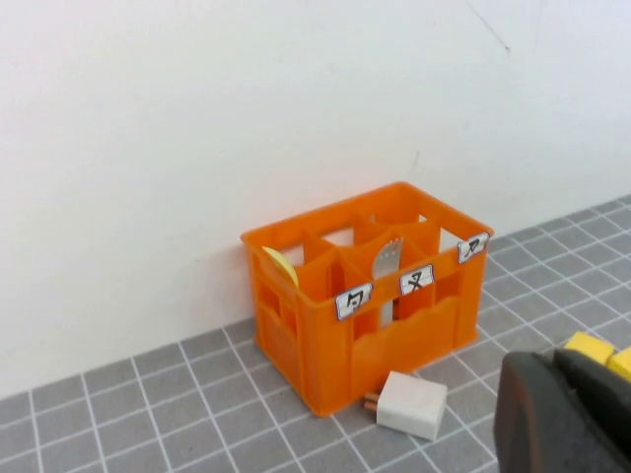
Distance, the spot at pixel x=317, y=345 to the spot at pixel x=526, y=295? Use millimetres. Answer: 316 millimeters
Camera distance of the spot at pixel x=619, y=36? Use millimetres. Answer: 719 millimeters
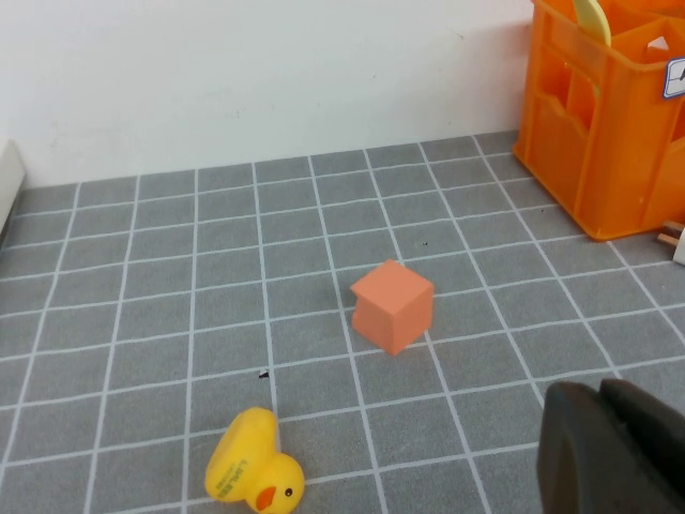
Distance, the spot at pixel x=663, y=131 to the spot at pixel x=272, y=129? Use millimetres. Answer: 304 millimeters
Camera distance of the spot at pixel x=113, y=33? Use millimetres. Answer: 489 millimeters
